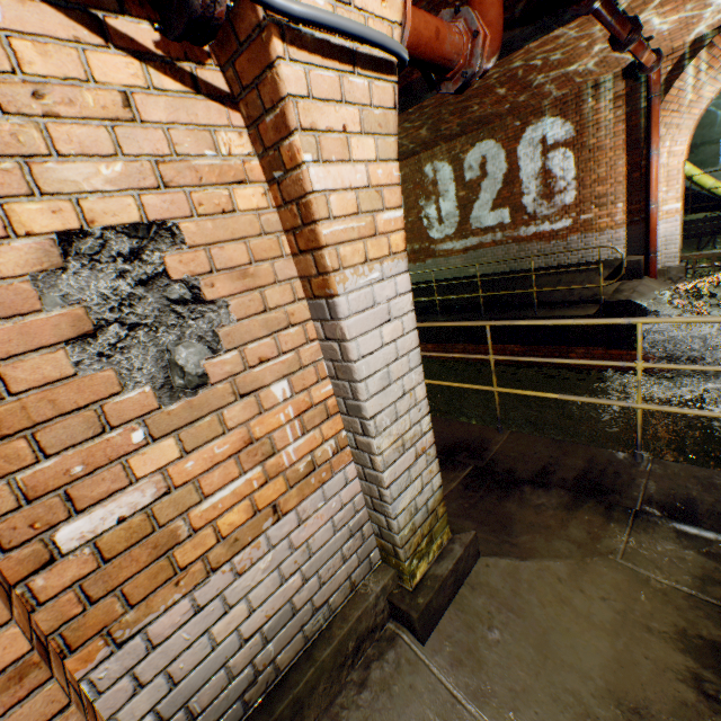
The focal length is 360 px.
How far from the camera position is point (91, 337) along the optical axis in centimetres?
102

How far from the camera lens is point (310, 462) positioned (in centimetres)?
160

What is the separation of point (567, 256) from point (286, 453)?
9.98m

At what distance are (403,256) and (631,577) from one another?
2.31 m

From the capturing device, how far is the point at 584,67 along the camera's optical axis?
7.14m

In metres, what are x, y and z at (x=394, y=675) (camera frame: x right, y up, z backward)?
(0.16, -1.48, -1.70)

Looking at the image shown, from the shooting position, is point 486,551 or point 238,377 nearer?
point 238,377

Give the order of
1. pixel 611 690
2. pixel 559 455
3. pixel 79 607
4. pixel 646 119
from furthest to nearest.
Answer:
pixel 646 119
pixel 559 455
pixel 611 690
pixel 79 607

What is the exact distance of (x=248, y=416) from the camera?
1.37m

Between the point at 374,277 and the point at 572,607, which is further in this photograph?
the point at 572,607

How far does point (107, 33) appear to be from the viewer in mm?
1006

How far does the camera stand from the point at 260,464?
1.42m

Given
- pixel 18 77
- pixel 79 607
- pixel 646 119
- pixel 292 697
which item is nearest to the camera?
pixel 18 77

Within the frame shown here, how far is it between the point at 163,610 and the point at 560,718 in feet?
5.86

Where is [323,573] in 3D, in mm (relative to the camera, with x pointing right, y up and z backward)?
(-172, -1003, -1693)

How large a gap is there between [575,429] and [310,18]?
937cm

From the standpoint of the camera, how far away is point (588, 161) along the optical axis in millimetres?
8211

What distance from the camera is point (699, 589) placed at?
2025 millimetres

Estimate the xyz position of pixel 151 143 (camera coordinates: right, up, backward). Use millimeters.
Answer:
(-635, 659, -1096)

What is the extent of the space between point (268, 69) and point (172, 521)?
148 cm

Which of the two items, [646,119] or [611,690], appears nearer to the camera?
[611,690]

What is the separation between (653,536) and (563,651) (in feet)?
3.60

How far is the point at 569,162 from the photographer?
333 inches
